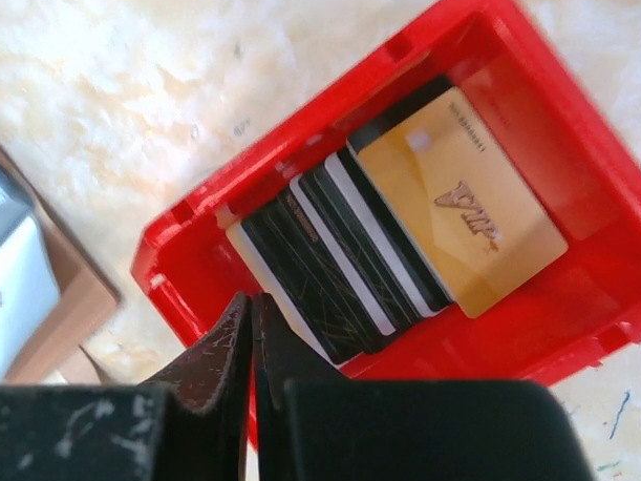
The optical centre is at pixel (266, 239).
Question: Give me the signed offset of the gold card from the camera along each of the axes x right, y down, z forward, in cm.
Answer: (7.7, -2.3, 19.0)

